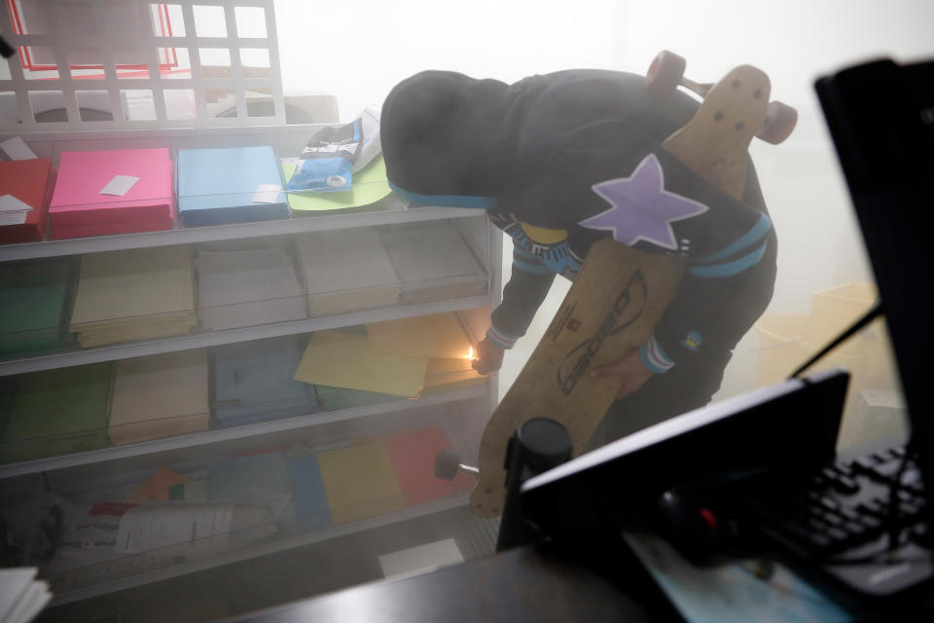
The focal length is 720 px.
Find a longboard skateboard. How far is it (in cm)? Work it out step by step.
Pixel: (618, 294)
Opposite edges: (474, 512), (762, 72)
Size in the image = sqrt((762 - 474)^2 + (512 - 72)^2) = 526 px
Physical size: about 90.9 cm
Distance = focal length * physical size / size in the image = 720 * 90.9 / 526 = 124.4 cm
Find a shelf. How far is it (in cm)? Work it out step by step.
Pixel: (254, 552)
Opposite edges: (50, 604), (467, 499)
Size in the image = sqrt((467 - 50)^2 + (604 - 499)^2) = 430 px
Physical size: about 97.3 cm
Distance = focal length * physical size / size in the image = 720 * 97.3 / 430 = 162.9 cm
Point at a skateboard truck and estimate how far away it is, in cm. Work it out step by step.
Pixel: (676, 77)
Opposite edges: (649, 67), (793, 129)
Size in the image = sqrt((793 - 649)^2 + (129 - 67)^2) = 157 px
Physical size: about 24.4 cm
Distance = focal length * physical size / size in the image = 720 * 24.4 / 157 = 111.9 cm
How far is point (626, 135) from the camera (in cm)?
106.7
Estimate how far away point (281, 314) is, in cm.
140.8
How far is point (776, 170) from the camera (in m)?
1.628
